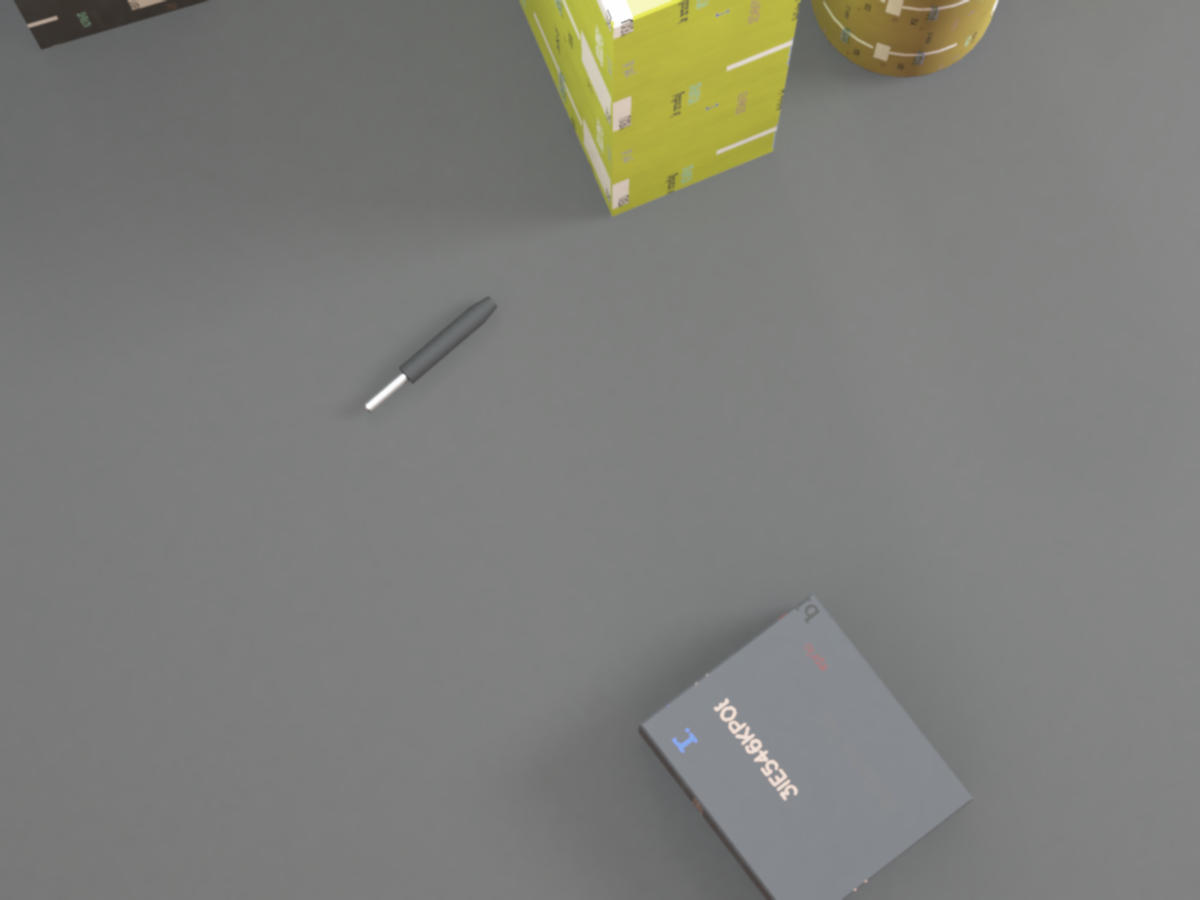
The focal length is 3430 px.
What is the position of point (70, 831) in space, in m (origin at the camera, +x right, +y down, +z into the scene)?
(-0.180, 0.130, 1.167)

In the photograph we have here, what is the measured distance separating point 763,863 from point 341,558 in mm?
181

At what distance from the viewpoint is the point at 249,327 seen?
119.7 centimetres

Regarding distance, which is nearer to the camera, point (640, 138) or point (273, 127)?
point (640, 138)

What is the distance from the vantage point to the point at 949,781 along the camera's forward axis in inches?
44.91

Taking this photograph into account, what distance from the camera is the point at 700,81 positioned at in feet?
3.54

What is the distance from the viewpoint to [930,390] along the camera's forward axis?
119.3 cm

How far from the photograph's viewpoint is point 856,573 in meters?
1.18

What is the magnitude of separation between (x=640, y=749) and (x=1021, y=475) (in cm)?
16.3

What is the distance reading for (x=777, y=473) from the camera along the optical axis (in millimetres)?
1188

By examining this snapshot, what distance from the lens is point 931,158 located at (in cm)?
120.8

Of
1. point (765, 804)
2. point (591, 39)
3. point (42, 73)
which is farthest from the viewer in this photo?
point (42, 73)

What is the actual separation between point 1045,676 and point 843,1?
9.47 inches

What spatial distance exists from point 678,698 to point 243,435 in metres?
0.18

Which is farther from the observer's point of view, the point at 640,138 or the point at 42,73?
the point at 42,73

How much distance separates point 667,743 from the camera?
1143 mm

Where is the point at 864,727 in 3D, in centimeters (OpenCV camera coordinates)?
(8.8, 9.3, 114.4)
